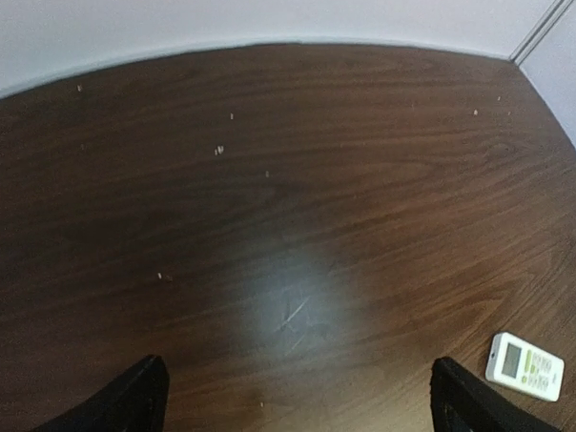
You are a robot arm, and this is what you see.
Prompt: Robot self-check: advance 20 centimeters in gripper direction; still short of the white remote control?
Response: No.

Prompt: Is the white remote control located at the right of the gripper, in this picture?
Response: Yes.

